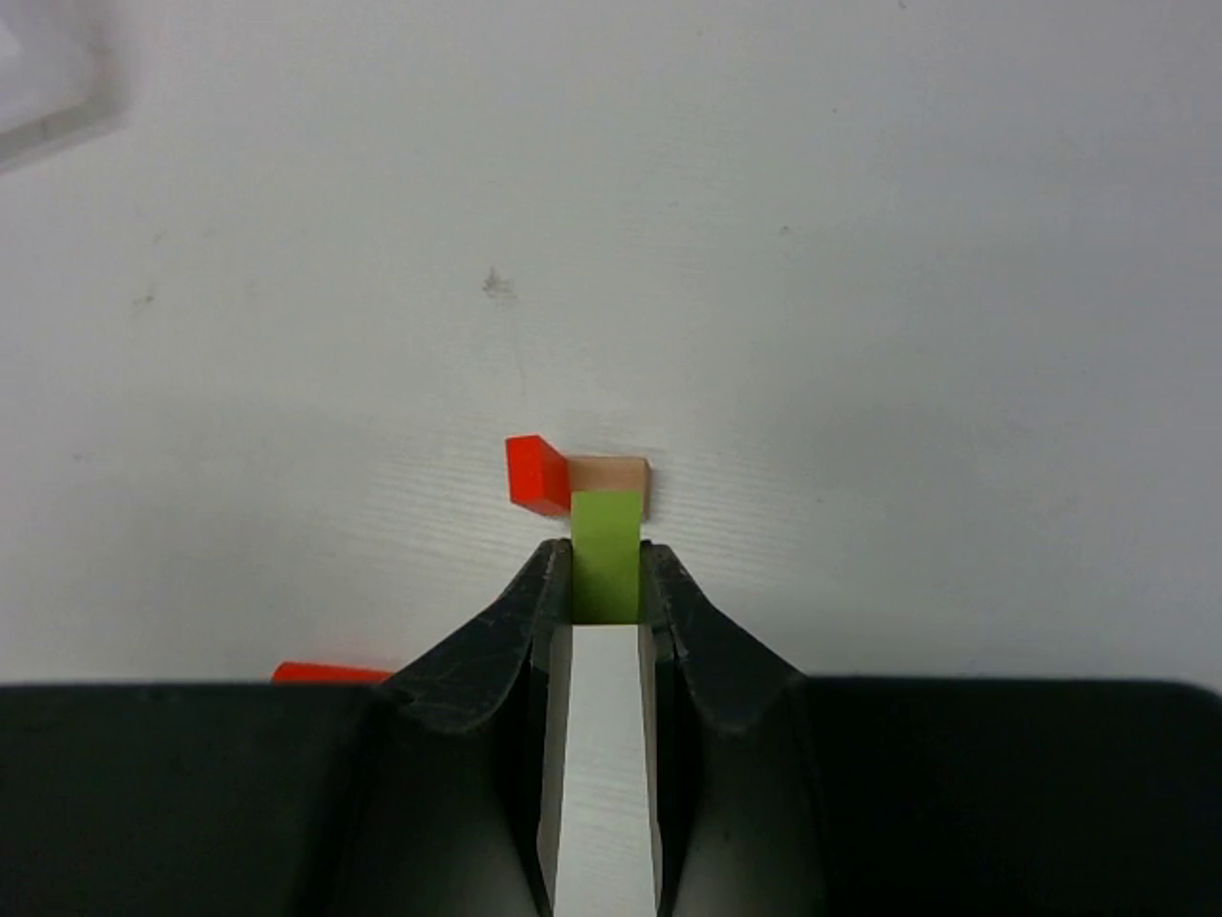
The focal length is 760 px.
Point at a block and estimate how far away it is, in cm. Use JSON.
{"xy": [604, 514], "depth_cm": 14.5}
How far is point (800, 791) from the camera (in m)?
0.034
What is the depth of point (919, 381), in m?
0.332
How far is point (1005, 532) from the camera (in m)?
0.316
